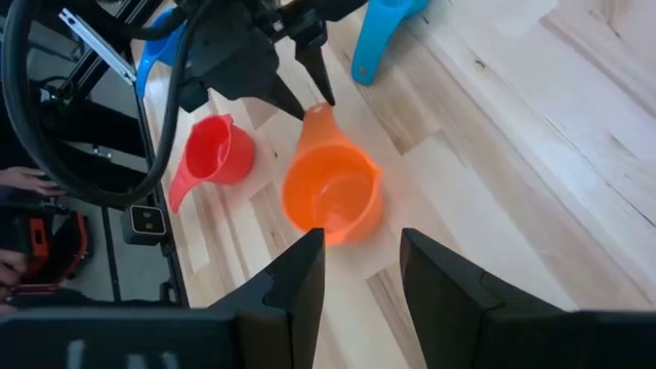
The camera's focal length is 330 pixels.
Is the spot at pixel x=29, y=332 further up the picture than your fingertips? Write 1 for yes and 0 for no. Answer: 0.
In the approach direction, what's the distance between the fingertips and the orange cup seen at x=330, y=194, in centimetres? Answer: 21.7cm.
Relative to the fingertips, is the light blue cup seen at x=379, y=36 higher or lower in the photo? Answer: Higher.
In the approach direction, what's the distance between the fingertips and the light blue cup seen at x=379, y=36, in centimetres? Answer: 26.1cm.
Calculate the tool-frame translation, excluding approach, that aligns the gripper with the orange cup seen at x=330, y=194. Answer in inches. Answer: Left by 0.5in, then down by 2.7in.
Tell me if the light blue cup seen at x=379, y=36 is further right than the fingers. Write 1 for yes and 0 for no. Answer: 1
